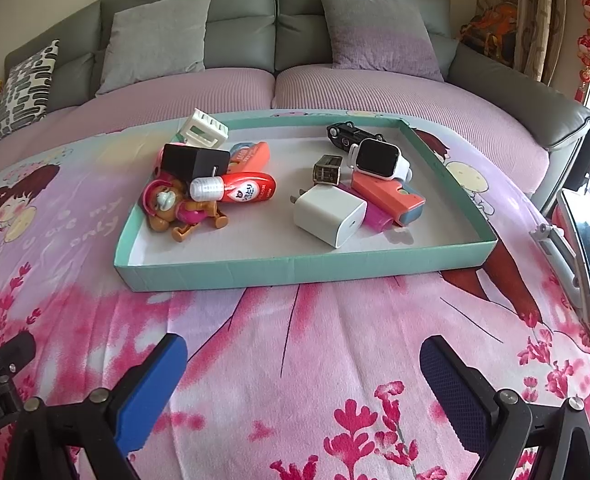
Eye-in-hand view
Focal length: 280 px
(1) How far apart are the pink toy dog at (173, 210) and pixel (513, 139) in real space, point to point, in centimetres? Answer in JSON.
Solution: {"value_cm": 78.9}
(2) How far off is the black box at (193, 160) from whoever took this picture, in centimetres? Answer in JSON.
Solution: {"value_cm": 21.0}
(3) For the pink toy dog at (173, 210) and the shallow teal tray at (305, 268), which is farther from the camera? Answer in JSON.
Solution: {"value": "pink toy dog"}
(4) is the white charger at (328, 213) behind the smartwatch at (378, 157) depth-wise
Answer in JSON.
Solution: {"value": false}
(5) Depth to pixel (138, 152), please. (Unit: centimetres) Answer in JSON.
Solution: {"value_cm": 34.0}
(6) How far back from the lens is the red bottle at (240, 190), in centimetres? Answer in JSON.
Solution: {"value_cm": 22.3}
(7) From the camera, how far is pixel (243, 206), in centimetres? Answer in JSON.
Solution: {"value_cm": 24.8}
